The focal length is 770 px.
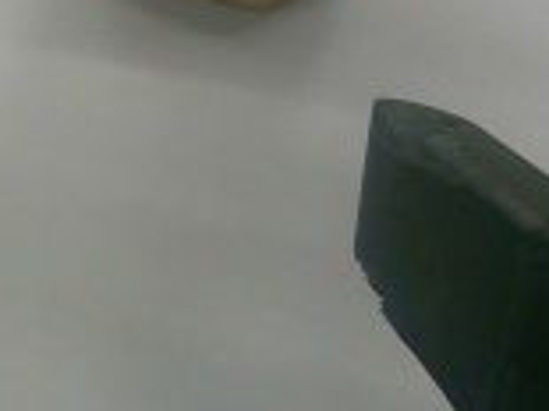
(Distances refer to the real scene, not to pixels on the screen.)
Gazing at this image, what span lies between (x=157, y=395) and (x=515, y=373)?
0.271ft

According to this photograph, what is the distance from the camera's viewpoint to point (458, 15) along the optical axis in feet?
0.649

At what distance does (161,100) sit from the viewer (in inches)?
7.06

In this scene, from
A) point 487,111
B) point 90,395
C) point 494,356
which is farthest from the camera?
point 487,111

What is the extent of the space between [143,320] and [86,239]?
2.2 cm

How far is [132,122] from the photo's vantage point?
6.93 inches

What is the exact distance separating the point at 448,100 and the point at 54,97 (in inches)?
3.55

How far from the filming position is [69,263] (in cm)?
15.9

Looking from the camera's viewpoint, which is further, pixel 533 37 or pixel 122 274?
pixel 533 37

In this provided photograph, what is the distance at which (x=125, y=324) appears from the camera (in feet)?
0.509

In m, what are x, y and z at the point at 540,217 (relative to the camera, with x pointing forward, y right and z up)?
(0.081, 0.024, -0.001)

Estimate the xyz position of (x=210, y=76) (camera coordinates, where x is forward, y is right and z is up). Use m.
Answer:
(0.184, -0.015, 0.031)

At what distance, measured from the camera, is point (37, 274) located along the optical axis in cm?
15.8

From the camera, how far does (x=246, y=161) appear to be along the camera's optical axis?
175 mm

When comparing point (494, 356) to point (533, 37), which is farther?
point (533, 37)

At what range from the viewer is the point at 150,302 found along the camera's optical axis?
15.8 centimetres

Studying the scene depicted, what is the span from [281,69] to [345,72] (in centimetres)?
1.5

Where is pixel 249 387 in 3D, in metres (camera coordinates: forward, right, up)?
(0.153, -0.006, -0.035)

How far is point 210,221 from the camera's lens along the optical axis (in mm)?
167

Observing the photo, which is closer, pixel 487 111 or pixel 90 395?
pixel 90 395

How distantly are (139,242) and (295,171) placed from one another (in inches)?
1.49

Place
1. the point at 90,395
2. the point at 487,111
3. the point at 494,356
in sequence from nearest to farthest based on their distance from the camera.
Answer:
the point at 494,356
the point at 90,395
the point at 487,111

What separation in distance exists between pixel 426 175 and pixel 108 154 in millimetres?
96
